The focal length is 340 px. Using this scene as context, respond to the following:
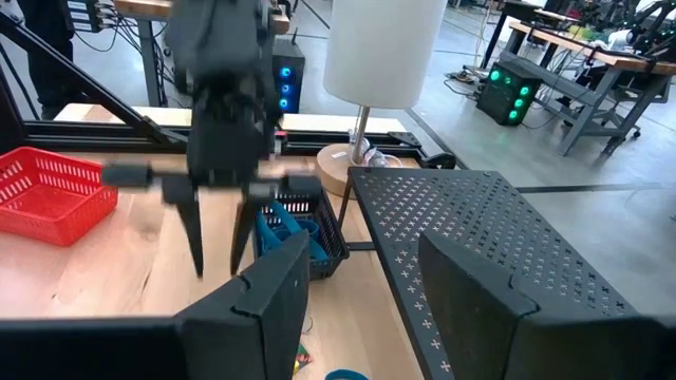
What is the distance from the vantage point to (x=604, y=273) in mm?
1844

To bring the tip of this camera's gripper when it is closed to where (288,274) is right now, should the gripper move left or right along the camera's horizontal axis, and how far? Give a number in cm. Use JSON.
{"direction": "left", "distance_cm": 2.1}

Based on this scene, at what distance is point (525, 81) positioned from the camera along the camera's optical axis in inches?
123.72

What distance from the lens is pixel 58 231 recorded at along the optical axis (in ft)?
1.301

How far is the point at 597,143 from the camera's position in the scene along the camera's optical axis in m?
3.402

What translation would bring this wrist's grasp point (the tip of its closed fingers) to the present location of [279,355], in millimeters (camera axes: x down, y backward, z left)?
(15, 40, 22)

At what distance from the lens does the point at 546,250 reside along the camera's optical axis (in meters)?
0.347

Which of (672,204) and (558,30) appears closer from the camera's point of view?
(672,204)

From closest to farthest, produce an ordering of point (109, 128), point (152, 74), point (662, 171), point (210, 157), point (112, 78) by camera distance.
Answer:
1. point (210, 157)
2. point (109, 128)
3. point (152, 74)
4. point (112, 78)
5. point (662, 171)

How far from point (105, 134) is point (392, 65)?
1.683 feet

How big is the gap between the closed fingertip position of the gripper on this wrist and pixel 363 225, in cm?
44.0

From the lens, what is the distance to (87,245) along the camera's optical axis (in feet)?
1.401

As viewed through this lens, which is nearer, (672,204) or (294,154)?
(294,154)

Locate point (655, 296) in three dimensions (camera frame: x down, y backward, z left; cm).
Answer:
(56.3, -177.2, -165.8)

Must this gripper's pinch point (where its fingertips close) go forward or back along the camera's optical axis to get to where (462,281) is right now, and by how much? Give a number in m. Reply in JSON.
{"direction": "back", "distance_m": 0.031}

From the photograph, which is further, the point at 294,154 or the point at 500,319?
the point at 294,154

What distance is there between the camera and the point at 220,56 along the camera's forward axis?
0.239 m

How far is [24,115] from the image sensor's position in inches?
23.63

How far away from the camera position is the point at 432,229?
34.6 centimetres

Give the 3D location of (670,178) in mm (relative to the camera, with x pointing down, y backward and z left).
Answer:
(-79, -2974, -2914)

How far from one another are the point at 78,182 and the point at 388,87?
18.13 inches

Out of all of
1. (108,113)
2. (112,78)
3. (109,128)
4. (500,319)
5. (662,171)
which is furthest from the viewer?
(662,171)

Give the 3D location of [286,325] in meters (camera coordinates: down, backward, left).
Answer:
(0.030, -0.075, 0.011)

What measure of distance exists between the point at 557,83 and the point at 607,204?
1242mm

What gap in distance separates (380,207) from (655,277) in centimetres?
235.7

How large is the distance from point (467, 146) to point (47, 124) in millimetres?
2801

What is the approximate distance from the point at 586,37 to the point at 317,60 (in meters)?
2.603
